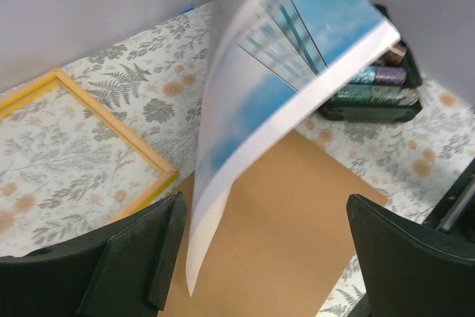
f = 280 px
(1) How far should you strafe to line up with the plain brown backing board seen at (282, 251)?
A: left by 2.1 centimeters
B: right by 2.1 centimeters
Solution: B: right by 2.1 centimeters
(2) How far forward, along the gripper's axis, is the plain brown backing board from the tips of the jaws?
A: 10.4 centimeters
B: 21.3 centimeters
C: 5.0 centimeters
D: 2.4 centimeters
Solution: A: 10.4 centimeters
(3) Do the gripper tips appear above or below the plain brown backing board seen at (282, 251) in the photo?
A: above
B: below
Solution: A: above
